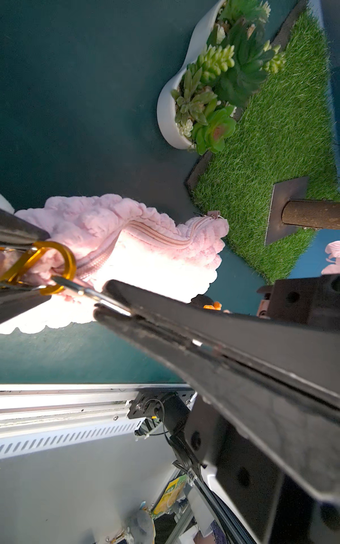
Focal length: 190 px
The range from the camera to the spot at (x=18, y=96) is 16.9 cm.
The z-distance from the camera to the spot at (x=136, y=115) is 22.2 cm.
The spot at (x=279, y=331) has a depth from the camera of 5.9 cm.
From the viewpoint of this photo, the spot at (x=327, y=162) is 46.0 cm away.
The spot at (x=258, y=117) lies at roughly 30.4 cm from the camera.
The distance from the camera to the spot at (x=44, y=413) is 29.7 cm.
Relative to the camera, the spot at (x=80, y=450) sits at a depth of 36.8 cm.
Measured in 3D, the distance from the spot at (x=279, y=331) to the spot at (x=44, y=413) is 37.5 cm.
